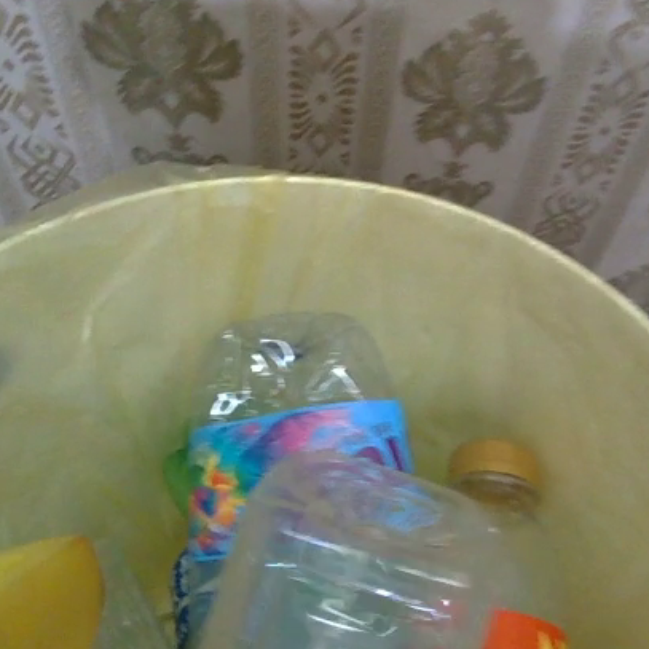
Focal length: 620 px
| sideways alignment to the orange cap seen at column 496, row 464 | 39 mm to the right. |
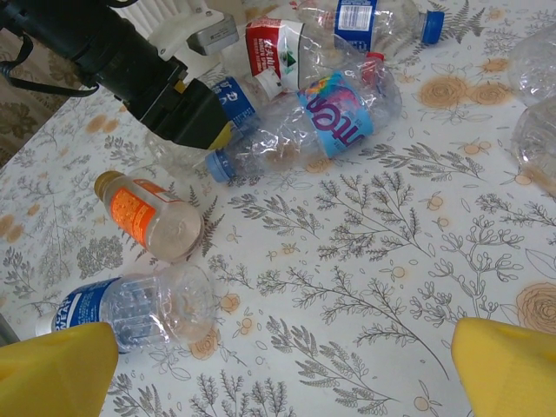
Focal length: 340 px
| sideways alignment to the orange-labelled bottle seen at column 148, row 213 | 117 mm to the left. |
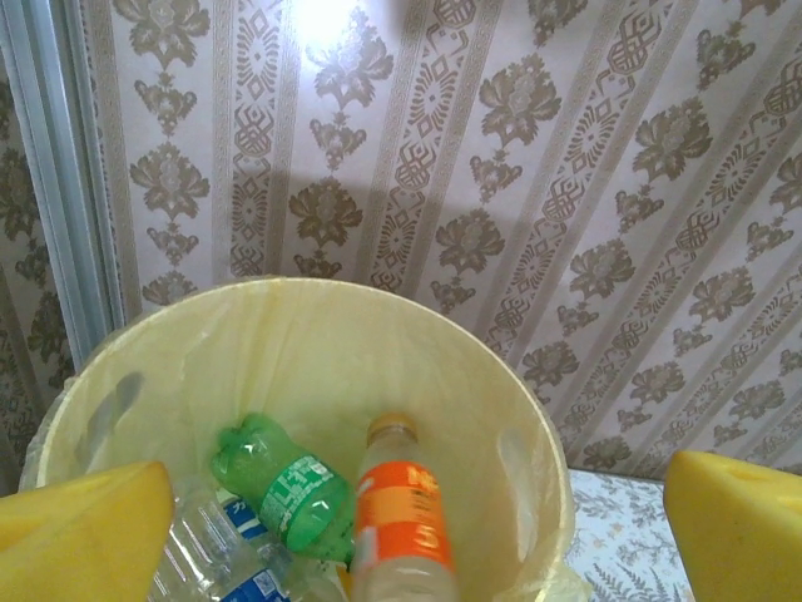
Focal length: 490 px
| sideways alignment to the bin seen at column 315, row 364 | 76 mm to the left. |
